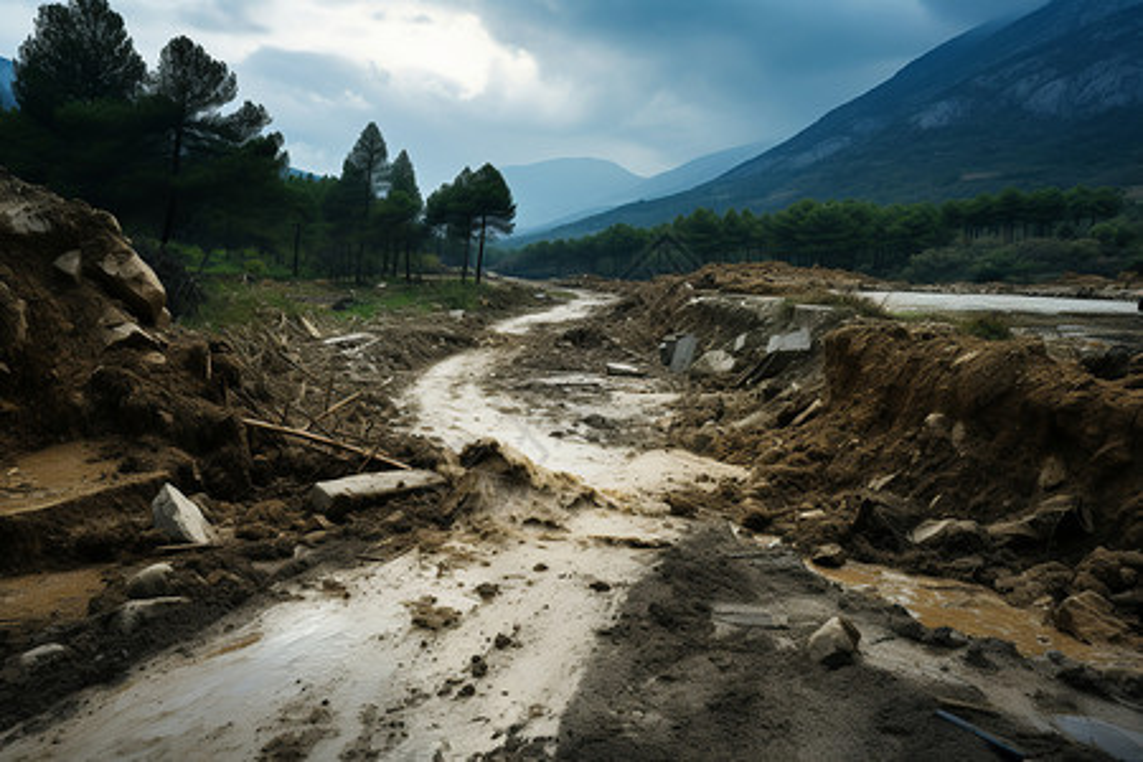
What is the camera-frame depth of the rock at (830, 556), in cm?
493.4
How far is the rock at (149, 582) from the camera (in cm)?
391.2
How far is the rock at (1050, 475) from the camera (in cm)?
495.7
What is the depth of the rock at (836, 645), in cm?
317.8
